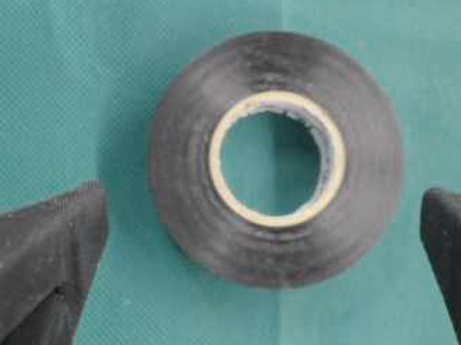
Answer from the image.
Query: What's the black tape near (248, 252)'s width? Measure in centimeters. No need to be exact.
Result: 7
